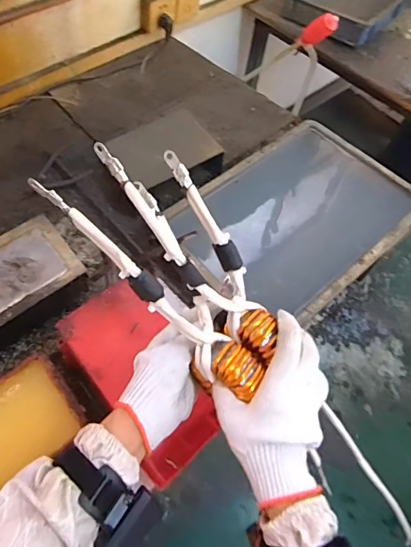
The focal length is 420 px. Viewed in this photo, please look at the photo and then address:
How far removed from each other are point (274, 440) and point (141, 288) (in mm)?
179

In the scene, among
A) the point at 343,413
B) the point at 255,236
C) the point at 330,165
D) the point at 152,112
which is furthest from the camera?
the point at 343,413

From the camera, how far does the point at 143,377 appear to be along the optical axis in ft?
1.413

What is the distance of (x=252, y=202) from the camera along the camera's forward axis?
2.567 feet

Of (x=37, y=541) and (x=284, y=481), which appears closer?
(x=37, y=541)

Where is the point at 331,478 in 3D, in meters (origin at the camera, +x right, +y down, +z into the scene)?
(0.362, 0.587, 1.373)

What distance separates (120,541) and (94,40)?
1.040 meters

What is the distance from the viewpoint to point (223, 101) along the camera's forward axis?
102.5cm

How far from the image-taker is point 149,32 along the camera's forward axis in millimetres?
1073

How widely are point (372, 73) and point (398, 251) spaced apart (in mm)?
874

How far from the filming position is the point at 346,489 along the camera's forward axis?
1375 mm

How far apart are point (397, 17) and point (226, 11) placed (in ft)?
1.738

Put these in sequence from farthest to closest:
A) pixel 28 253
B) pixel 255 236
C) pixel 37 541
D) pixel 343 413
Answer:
pixel 343 413, pixel 255 236, pixel 28 253, pixel 37 541

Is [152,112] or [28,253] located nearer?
[28,253]

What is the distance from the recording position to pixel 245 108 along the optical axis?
1010 mm

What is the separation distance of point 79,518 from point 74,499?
1.4cm

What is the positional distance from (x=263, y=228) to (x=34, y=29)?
2.271 ft

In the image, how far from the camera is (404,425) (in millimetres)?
1583

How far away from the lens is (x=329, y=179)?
81.8cm

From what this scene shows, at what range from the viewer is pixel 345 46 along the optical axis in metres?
1.188

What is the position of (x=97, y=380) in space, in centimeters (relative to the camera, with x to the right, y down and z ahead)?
(-13.9, 13.2, 55.4)

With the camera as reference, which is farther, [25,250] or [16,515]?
[25,250]

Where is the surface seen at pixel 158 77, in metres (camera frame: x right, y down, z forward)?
(-0.125, -0.522, 1.056)
